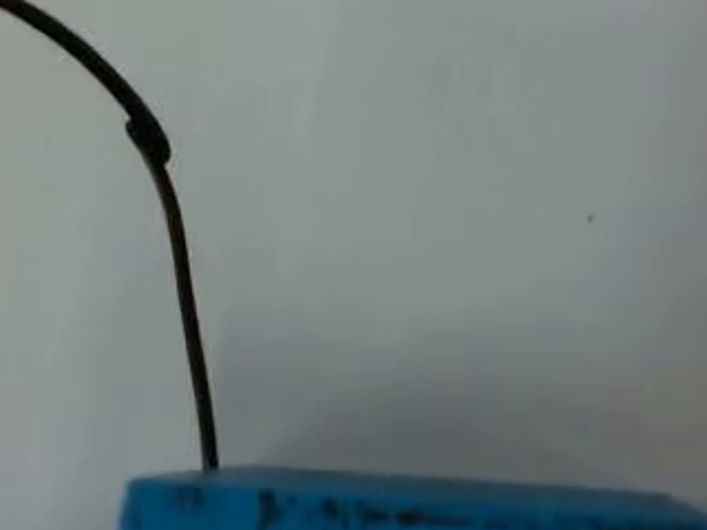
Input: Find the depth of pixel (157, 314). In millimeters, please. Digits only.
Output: 169
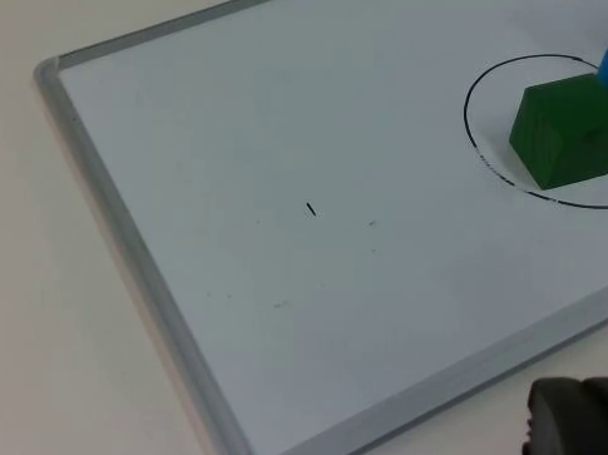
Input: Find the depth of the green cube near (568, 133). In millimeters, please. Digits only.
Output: 484
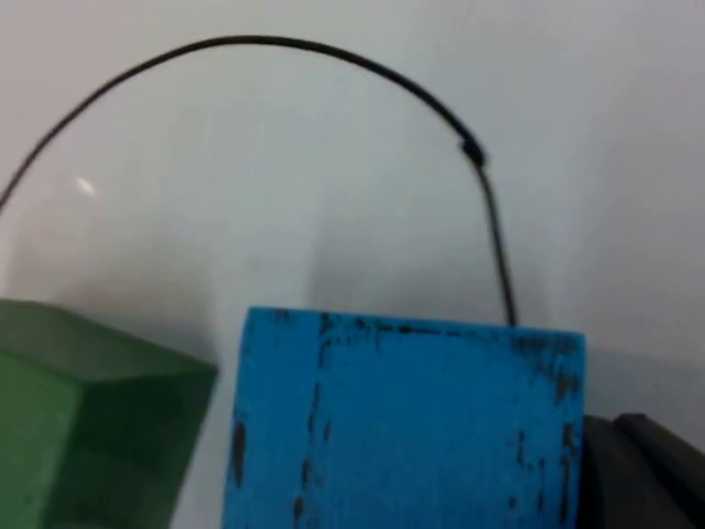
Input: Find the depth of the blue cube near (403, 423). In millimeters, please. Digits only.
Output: 97
